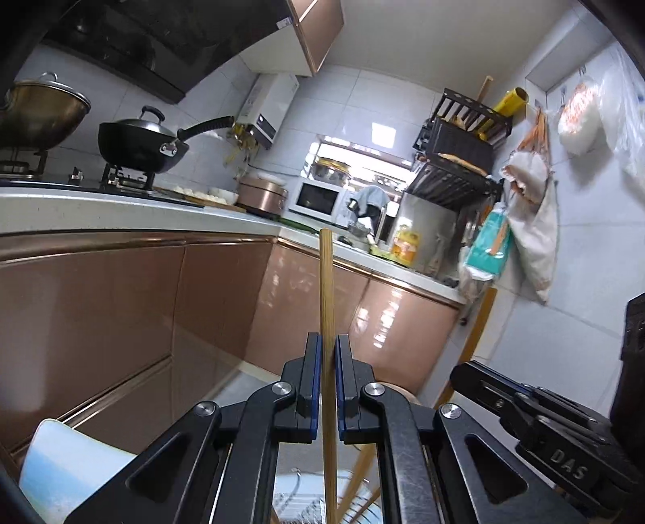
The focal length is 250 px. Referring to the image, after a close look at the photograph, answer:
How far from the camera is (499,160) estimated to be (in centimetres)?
92.0

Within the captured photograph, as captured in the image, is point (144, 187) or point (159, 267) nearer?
point (159, 267)

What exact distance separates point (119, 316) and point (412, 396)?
45.56 inches

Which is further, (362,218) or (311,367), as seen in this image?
(362,218)

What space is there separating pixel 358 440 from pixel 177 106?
1.25 meters

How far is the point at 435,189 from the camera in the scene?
48.51 inches

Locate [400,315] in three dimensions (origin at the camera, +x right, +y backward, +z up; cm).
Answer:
(32.1, -104.9, -18.1)

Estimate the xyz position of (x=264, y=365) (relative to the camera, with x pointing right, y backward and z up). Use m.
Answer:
(-0.324, -1.190, -0.467)

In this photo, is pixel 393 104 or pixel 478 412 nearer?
pixel 478 412

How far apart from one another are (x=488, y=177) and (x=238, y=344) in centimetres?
137.2

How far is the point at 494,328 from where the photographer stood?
82.0cm

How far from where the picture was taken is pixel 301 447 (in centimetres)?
85.5

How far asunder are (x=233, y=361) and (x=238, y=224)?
699 mm

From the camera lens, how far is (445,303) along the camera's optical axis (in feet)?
3.30

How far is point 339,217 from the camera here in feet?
5.01

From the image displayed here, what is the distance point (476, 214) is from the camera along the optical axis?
1.04 meters

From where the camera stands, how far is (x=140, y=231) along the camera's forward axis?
0.34m
